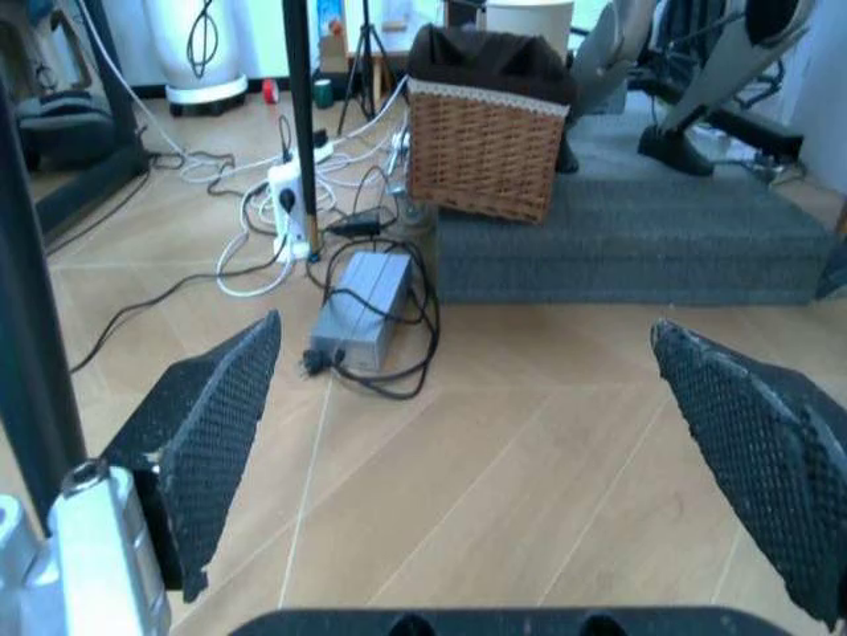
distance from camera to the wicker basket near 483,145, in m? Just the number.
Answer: 0.839
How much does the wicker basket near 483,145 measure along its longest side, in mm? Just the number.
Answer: 287
